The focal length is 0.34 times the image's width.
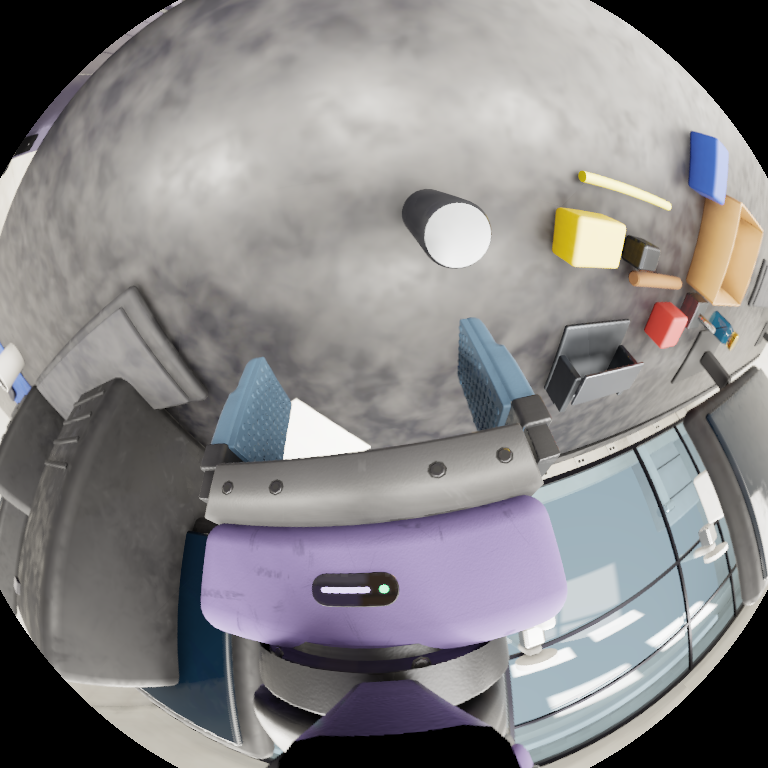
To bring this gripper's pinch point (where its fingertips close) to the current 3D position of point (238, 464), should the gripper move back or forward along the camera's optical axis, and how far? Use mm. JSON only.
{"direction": "back", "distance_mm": 60}

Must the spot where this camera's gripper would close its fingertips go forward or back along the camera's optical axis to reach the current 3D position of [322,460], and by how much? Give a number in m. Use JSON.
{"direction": "back", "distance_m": 0.063}

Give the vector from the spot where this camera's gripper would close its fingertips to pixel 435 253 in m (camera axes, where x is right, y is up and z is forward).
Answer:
(0.039, 0.065, 0.005)

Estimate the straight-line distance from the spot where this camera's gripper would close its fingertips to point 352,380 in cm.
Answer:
18.5

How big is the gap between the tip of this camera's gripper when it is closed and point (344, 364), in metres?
0.168

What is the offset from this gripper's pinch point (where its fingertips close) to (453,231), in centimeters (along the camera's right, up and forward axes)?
(4.8, 7.6, -0.5)

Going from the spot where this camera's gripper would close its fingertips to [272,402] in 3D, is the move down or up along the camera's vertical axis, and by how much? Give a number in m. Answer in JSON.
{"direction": "down", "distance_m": 0.018}

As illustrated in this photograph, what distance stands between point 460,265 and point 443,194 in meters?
0.049

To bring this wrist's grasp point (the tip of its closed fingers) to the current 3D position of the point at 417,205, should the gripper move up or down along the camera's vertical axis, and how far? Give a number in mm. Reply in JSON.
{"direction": "up", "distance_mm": 106}

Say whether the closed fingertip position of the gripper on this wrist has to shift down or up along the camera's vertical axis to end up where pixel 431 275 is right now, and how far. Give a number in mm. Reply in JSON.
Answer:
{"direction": "up", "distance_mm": 90}

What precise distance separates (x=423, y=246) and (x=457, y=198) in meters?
0.035

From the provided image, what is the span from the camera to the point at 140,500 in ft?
0.719

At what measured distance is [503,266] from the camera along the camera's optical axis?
0.714 feet

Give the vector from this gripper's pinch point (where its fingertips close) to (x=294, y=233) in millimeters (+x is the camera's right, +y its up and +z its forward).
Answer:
(-65, 116, 54)

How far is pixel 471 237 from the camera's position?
12.8 centimetres

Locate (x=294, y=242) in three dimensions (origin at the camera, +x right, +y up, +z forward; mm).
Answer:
(-75, 119, 190)

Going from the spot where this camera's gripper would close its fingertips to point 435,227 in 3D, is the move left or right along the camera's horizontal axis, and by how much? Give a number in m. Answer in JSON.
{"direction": "right", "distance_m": 0.038}

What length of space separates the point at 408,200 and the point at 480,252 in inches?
3.11

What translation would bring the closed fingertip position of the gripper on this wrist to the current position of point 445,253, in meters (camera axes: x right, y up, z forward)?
(0.045, 0.066, 0.005)

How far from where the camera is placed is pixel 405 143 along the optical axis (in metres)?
0.138
